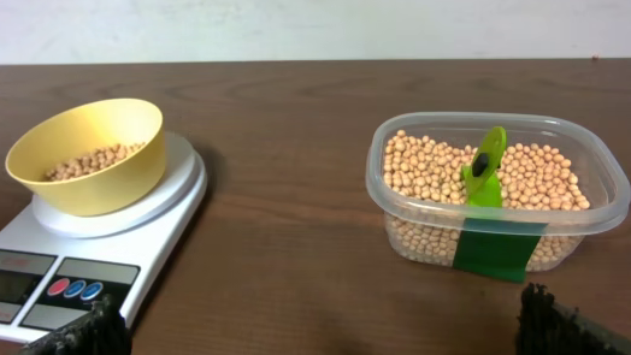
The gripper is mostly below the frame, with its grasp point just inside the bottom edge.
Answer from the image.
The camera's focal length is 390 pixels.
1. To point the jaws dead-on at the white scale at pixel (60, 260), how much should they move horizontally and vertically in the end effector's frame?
left 19.2 cm; down 9.2 cm
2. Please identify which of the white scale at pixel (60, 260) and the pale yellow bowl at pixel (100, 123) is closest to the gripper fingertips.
the white scale
